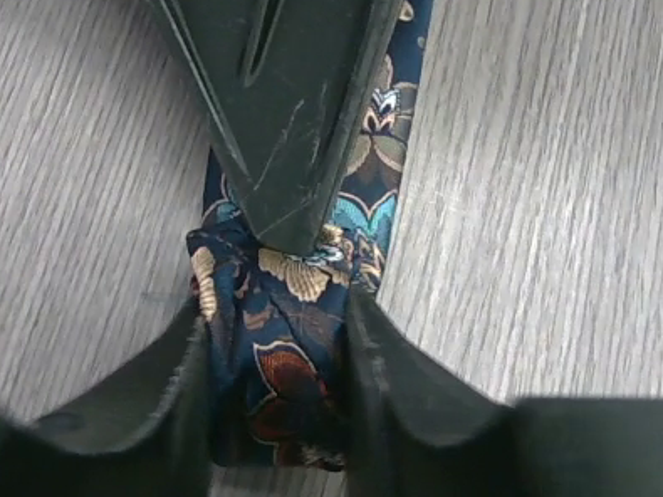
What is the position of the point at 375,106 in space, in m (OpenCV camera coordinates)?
(0.009, -0.031, 0.142)

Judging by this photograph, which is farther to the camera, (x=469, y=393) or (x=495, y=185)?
(x=495, y=185)

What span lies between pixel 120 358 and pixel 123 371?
57 mm

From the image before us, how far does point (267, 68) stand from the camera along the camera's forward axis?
0.404 ft

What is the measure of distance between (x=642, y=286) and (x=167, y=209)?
4.61 inches

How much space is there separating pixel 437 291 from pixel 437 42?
6.6 centimetres

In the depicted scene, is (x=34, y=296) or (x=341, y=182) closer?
(x=341, y=182)

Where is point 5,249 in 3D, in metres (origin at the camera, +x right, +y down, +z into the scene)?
(-0.076, 0.000, 0.150)

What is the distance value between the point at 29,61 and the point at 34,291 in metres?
0.06

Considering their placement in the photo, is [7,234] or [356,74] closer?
[356,74]

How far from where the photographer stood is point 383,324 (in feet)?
0.40

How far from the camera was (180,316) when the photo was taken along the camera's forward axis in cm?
12.4

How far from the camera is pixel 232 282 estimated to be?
0.13m

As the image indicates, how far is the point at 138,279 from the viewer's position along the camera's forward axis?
0.15 metres

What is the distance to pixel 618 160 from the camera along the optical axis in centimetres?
17.1

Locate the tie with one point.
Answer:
(286, 402)

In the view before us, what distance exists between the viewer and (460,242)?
0.16 metres

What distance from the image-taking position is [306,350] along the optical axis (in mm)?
124
